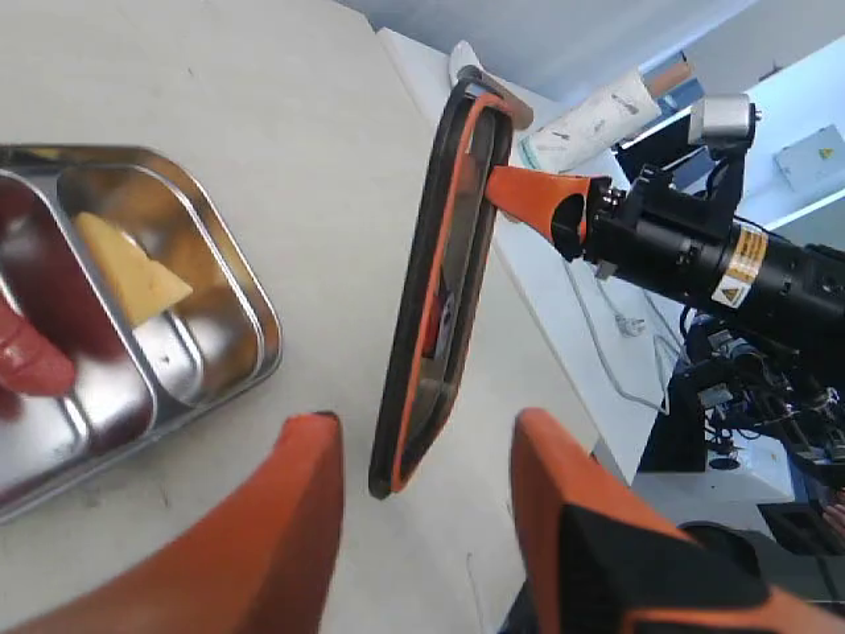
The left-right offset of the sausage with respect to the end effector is 7.0 inches left.
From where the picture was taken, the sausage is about 11.8 inches away.
